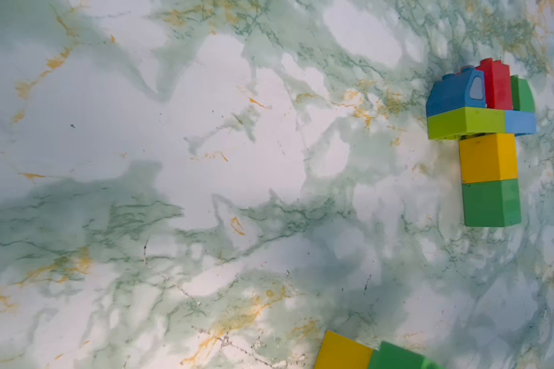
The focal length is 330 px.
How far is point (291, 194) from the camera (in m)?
0.215
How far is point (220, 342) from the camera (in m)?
0.188
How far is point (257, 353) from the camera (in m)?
0.200
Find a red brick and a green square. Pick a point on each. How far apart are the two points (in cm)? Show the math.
Red brick: pixel (496, 83), depth ≈ 28.5 cm
Green square: pixel (492, 203), depth ≈ 29.1 cm
Difference in the image plane ≈ 9.8 cm
Depth difference = 29.1 - 28.5 = 0.6 cm
Straight-line distance = √(difference in the image plane² + depth difference²) = √(9.8² + 0.6²) = 9.8 cm
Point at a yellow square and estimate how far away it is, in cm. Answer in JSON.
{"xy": [489, 157], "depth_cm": 29.0}
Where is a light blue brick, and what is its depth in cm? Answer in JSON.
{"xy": [519, 122], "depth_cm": 30.4}
